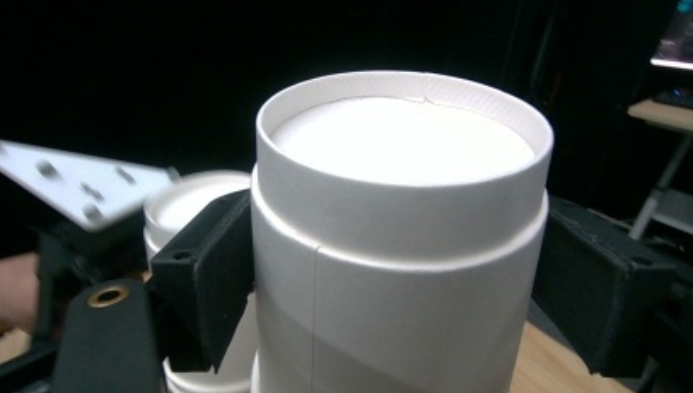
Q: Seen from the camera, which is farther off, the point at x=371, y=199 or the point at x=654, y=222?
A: the point at x=654, y=222
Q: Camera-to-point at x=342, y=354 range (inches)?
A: approximately 2.7 inches
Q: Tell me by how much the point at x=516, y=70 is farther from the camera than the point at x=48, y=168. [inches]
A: approximately 44.3 inches
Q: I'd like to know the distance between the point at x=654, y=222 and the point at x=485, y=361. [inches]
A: approximately 91.6 inches
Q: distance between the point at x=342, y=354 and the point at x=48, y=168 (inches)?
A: approximately 8.2 inches
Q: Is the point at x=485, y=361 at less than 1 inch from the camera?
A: no
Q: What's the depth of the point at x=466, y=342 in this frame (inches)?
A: approximately 2.7 inches
